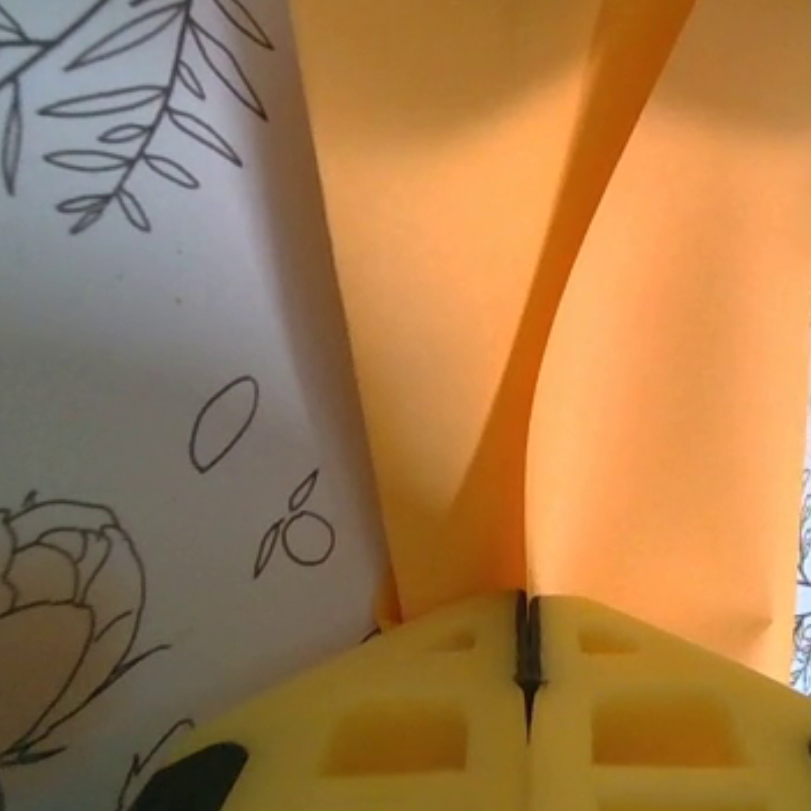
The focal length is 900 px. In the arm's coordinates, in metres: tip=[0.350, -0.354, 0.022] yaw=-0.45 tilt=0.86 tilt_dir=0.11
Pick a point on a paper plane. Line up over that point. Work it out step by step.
Paper plane: at (548, 218)
Where the gripper would land: (494, 628)
Gap right in the picture ≈ 0.001 m
Gap up in the picture ≈ 0.044 m
Picture right, in the arm's axes = (cos(yaw), sin(yaw)) = (cos(-0.45), sin(-0.45)) = (0.900, -0.435)
Picture up, in the arm's axes = (-sin(yaw), cos(yaw)) = (0.435, 0.900)
Move = gap right × picture right + gap up × picture up = 0.001 × (0.900, -0.435) + 0.044 × (0.435, 0.900) = (0.020, 0.039) m
Target = tip + move = (0.350, -0.354) + (0.020, 0.039) = (0.370, -0.315) m
Distance to move = √(0.020² + 0.039²) = 0.044 m
Lined up to begin with (within 0.02 m)? 0.044 ≥ 0.02, so no
